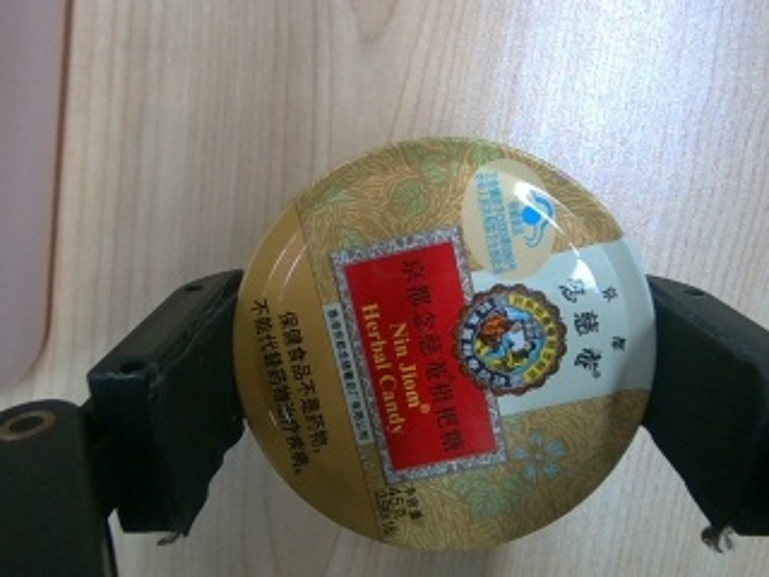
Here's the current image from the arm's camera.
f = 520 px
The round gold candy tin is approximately 6.9 centimetres in width.
